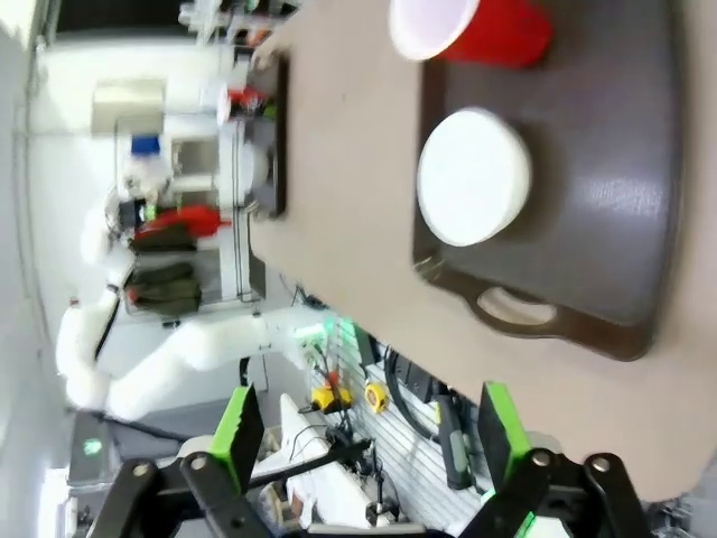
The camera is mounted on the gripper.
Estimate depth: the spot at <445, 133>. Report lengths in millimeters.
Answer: 345 millimeters.
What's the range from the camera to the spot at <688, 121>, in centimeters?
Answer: 19.9 centimeters.
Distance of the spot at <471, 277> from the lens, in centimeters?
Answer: 41.4 centimeters.
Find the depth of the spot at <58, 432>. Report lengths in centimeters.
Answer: 362.4 centimeters.
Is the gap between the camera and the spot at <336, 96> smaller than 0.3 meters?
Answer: No.
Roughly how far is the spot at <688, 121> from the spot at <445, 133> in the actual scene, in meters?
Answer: 0.209 meters.
